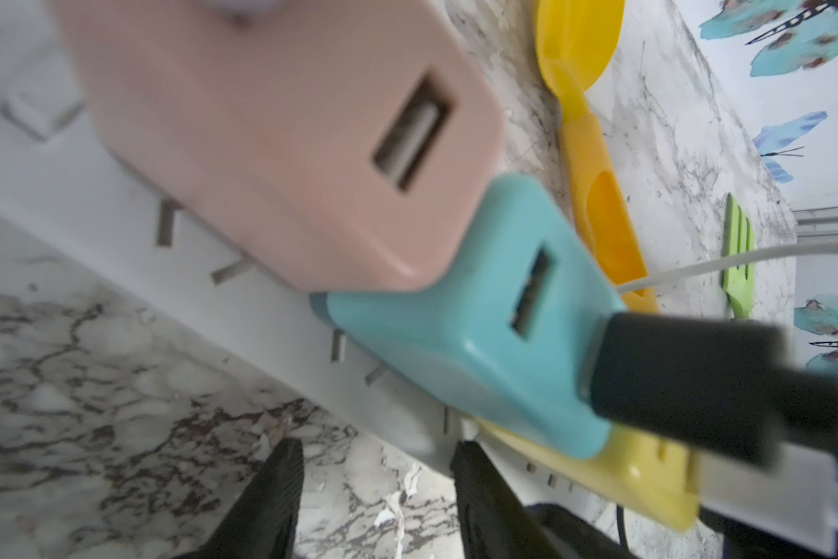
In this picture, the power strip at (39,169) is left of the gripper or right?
left
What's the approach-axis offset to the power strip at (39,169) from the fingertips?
0.4 inches
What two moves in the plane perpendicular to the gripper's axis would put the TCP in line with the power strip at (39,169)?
left by 2.8 inches, then up by 2.8 inches
